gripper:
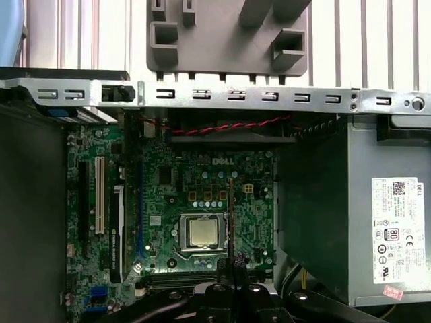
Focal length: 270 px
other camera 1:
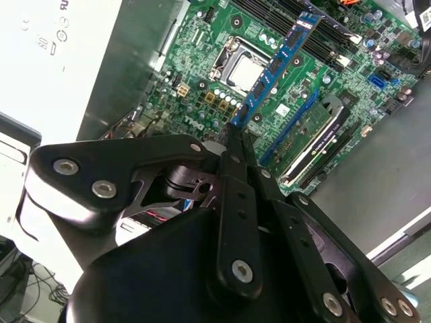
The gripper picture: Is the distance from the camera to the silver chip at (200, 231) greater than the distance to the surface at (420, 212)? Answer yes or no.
yes

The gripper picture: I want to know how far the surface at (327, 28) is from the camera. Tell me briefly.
Approximately 14.1 inches.

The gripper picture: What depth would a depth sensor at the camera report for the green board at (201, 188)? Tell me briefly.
Looks like 12.7 inches.

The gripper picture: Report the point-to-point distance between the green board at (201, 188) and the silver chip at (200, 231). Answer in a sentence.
It comes to 2.0 inches.

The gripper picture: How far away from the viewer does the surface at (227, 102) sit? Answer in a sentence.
The camera is 6.6 inches from the surface at (227, 102).

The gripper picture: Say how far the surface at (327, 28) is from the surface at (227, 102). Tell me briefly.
11.0 inches or so.

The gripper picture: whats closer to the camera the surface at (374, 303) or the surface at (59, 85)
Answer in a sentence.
The surface at (59, 85) is closest.

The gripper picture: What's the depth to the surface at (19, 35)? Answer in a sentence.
The surface at (19, 35) sits about 11.3 inches away.

